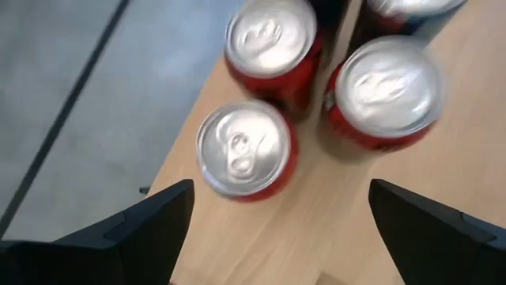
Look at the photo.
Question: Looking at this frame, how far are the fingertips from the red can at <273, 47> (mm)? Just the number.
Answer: 81

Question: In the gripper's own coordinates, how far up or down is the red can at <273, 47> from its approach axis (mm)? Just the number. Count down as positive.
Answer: -58

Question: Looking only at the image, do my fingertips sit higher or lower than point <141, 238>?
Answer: higher

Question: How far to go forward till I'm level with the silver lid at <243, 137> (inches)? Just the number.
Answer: 1.5

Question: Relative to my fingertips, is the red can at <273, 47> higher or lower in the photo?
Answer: higher

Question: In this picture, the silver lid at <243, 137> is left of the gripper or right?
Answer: left

